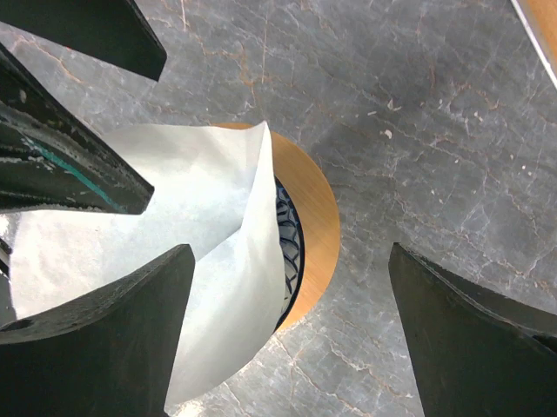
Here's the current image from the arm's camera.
Q1. I need the actual distance from pixel column 533, row 251 to pixel column 402, row 129, not the on-screen one.
[A] 7.4 cm
[B] 15.4 cm
[C] 32.4 cm
[D] 3.5 cm
A1. B

Q2. Estimate the camera's range to pixel column 402, row 129.
[A] 8.6 cm
[B] 32.4 cm
[C] 16.7 cm
A2. B

Q3. How far is pixel column 54, row 228 located from pixel column 408, row 380?
[A] 32.3 cm
[B] 59.9 cm
A3. A

Q4. Estimate how far from the lens pixel column 533, row 251 is.
[A] 31.2 cm
[B] 21.2 cm
A4. A

Q5. Which one's nearer, pixel column 408, row 380 or pixel column 54, row 228?
[A] pixel column 408, row 380
[B] pixel column 54, row 228
A5. B

Q6. Guess how far pixel column 224, row 42 is from the lens.
[A] 17.7 cm
[B] 34.6 cm
A6. B

Q7. Let me know the depth of pixel column 475, row 42.
[A] 30.8 cm
[B] 14.8 cm
A7. A

